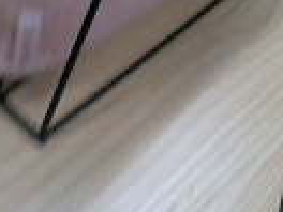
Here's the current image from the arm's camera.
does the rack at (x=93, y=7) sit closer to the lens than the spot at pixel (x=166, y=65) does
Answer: yes
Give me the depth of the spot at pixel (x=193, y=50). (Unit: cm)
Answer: 25.9 centimeters
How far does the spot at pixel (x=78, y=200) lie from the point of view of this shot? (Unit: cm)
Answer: 19.7 centimeters
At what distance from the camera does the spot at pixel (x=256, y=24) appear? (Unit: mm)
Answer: 277 millimeters
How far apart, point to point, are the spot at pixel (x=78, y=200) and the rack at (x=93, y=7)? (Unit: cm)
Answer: 8.0 centimeters
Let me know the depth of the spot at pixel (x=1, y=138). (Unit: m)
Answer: 0.209 meters
